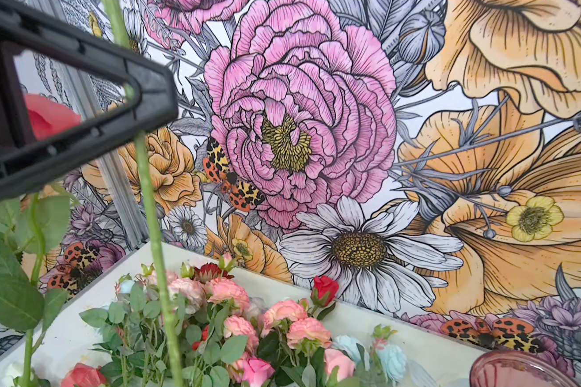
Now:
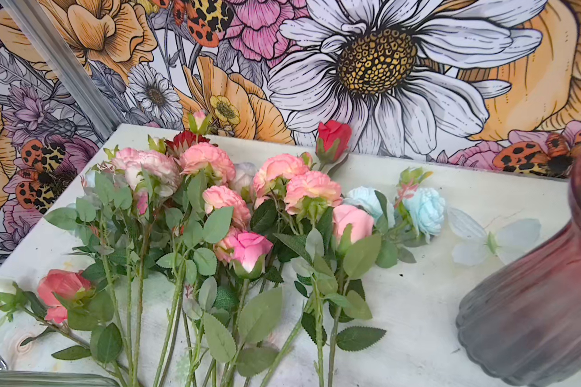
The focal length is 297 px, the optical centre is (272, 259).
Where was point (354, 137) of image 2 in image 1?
[340, 290]
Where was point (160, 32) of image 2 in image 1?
[207, 193]
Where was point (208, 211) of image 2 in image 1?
[226, 336]
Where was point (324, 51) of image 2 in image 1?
[325, 234]
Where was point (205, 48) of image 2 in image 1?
[238, 210]
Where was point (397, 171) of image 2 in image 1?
[372, 324]
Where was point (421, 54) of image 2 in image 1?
[389, 252]
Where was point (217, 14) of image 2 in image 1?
[253, 196]
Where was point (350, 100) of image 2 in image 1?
[339, 266]
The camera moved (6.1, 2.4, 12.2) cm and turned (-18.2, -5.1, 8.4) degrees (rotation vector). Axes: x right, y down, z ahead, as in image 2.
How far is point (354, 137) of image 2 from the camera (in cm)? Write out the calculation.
Same point in image 1: (340, 290)
Lens distortion: small, but non-square pixels can throw off triangulation
Estimated depth ≈ 50.8 cm
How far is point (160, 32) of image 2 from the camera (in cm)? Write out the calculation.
Same point in image 1: (207, 193)
Lens distortion: small, but non-square pixels can throw off triangulation
Estimated depth ≈ 49.3 cm
